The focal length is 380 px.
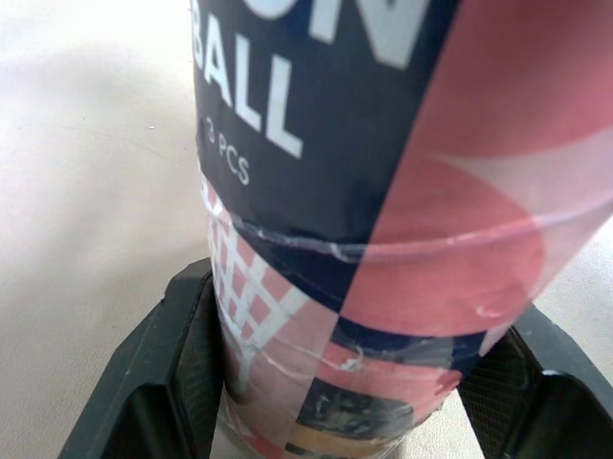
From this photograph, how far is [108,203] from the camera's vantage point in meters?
0.119

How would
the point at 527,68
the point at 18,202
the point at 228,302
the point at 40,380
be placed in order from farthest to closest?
the point at 18,202 > the point at 40,380 > the point at 228,302 > the point at 527,68

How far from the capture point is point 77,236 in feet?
0.359

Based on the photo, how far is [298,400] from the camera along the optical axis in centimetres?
6.1

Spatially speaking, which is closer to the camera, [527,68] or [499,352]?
[527,68]

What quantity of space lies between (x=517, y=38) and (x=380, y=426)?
0.060 meters

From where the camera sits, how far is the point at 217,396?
0.074 meters

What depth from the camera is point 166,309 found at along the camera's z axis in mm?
67

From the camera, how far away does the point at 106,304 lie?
3.87 inches

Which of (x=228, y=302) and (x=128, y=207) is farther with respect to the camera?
(x=128, y=207)

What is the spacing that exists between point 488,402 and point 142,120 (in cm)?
14.4

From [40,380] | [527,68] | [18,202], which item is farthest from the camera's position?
[18,202]

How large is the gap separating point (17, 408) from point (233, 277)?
0.213 ft

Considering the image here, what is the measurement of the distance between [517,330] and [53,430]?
0.095 m

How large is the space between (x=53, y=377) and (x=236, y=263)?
0.063 meters

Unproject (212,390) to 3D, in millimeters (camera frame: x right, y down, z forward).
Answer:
(-18, 31, 71)

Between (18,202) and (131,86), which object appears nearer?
(18,202)

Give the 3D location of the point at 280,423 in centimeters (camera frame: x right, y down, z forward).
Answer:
(-0.5, 3.5, 6.7)

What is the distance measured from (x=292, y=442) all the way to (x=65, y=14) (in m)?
0.203

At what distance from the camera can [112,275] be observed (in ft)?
0.340

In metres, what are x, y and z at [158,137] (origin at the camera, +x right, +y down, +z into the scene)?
(-0.056, -0.034, 0.142)

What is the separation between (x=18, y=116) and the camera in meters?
0.134

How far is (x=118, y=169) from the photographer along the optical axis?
0.420 ft
